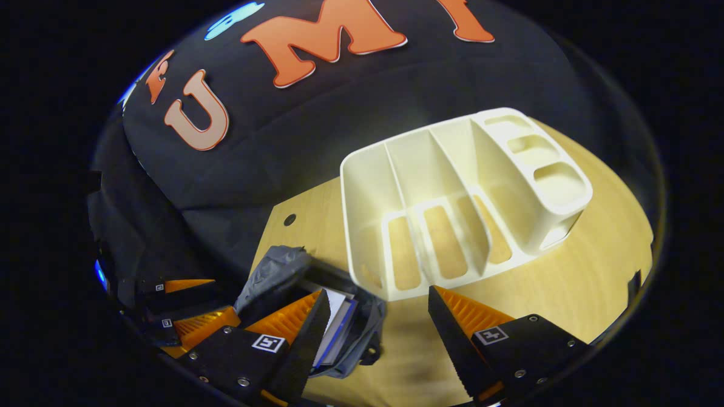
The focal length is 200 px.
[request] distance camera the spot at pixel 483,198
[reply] The spot at pixel 483,198 sits about 32.5 cm away.
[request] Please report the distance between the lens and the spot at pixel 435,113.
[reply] That's 47.1 cm.
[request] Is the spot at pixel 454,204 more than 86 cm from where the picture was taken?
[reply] no
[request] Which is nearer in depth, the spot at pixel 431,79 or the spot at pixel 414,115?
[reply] I'd say the spot at pixel 431,79.
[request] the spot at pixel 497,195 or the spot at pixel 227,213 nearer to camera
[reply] Pretty sure it's the spot at pixel 497,195.
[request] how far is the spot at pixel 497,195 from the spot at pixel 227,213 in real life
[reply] The distance is about 86.9 cm.
